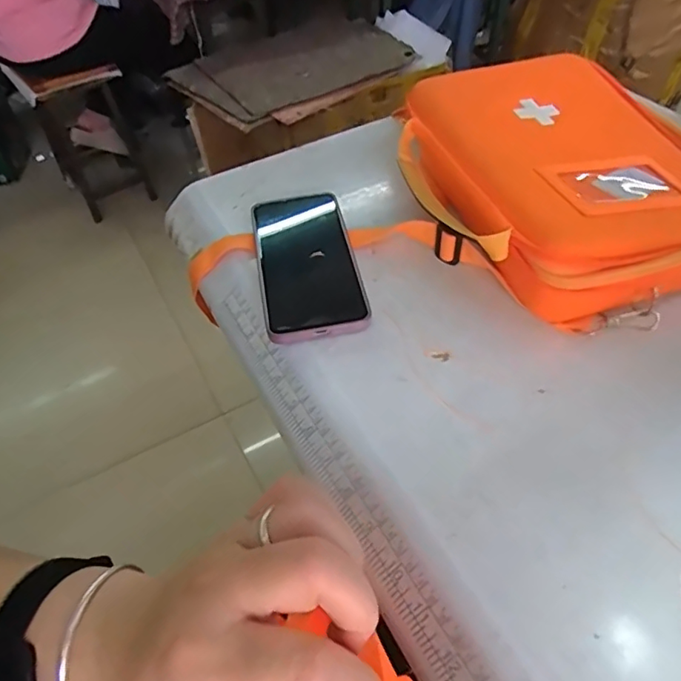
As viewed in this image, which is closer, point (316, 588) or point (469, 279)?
point (316, 588)

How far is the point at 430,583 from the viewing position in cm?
27.9

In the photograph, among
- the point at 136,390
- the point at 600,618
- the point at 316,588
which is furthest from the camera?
the point at 136,390

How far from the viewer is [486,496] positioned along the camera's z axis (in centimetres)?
29.7

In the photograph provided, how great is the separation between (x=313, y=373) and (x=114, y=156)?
2.051 m

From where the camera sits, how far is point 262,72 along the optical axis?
4.474 feet

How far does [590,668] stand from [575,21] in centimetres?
202.3

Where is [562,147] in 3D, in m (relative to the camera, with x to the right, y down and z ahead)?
(0.172, -0.150, 0.417)

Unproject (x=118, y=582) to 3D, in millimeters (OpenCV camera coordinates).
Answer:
(-100, 109, 239)

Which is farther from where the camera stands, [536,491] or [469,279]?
[469,279]

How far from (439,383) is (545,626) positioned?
0.150m

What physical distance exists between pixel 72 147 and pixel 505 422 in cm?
208.1

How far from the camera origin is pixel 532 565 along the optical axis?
272 millimetres

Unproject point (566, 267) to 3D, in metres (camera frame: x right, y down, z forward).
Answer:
(0.141, -0.045, 0.335)

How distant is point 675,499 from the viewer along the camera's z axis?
0.291 m

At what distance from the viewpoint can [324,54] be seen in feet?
4.782

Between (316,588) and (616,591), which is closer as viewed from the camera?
(316,588)

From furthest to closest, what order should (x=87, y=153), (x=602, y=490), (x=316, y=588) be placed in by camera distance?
(x=87, y=153) → (x=602, y=490) → (x=316, y=588)

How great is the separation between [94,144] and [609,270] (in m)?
2.048

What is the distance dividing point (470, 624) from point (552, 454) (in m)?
0.107

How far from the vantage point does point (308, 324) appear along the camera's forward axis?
0.376 meters

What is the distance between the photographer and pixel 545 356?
36.3 cm

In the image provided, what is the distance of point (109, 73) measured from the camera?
1.575 meters
